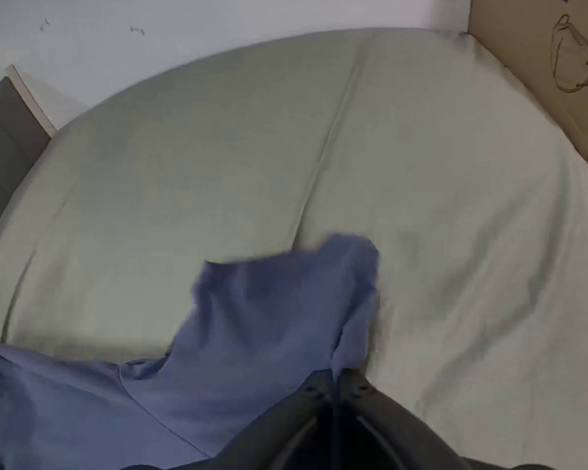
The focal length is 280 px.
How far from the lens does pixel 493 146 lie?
27.5 centimetres

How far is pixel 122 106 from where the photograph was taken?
0.645 m

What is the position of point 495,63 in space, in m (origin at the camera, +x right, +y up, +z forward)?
(0.394, 0.367, 0.411)

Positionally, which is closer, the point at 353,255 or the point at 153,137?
the point at 353,255

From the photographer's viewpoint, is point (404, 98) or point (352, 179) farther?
point (404, 98)

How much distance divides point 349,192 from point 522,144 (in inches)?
9.64

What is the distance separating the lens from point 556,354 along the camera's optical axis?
0.465 feet

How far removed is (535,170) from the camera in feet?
0.796

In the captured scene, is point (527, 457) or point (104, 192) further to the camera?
point (104, 192)

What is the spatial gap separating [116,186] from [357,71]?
1.439 feet

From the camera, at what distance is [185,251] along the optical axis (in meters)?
0.283

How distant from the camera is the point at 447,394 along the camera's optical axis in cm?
15.6

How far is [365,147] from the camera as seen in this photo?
310mm

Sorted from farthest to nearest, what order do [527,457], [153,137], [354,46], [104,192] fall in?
[354,46] > [153,137] > [104,192] > [527,457]

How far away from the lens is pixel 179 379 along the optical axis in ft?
0.639

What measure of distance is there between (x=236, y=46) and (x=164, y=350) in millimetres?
781

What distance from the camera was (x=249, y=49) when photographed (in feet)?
2.078

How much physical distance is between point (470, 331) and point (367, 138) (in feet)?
0.790

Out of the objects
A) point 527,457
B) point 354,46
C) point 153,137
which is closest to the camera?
point 527,457

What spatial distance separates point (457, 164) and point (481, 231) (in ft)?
0.295

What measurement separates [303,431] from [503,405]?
176 mm

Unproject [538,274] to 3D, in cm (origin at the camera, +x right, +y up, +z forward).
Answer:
(21.1, -3.1, 18.1)

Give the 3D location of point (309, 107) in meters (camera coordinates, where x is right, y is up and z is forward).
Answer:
(0.018, 0.184, 0.384)
